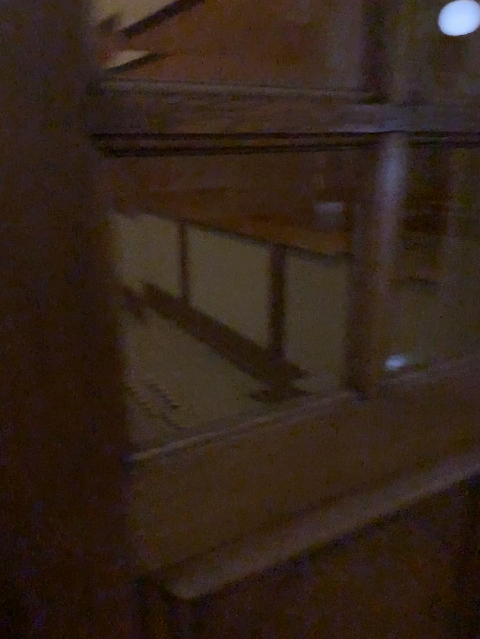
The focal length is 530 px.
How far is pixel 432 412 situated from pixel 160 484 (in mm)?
377

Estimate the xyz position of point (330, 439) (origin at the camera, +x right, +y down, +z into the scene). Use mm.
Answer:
(132, 184, 771)

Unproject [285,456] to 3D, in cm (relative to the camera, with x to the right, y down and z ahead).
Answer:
(6, 19, 70)

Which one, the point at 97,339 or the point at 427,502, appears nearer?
the point at 97,339

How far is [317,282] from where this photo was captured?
2.53 m

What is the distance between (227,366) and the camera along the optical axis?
3.42 m

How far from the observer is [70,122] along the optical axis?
1.41 feet

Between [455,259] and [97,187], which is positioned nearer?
[97,187]

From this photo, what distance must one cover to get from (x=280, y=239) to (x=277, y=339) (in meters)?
0.56

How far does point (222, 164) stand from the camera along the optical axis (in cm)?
306

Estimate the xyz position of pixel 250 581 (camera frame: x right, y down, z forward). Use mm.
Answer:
(16, 390, 768)

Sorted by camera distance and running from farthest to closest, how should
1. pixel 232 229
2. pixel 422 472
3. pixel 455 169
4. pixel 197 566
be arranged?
pixel 232 229 > pixel 422 472 > pixel 197 566 > pixel 455 169

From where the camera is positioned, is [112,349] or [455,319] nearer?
[112,349]

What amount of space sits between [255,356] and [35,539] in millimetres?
2604

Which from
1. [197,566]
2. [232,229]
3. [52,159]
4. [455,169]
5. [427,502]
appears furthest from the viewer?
[232,229]

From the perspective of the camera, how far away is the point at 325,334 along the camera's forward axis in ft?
8.36

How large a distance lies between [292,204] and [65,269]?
217 cm

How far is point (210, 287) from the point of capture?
11.3 feet

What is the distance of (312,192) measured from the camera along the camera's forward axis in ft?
7.82

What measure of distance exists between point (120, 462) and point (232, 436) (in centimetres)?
15

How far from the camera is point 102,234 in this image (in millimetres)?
456

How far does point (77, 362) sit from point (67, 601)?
12.0 inches

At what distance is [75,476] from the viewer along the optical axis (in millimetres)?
523
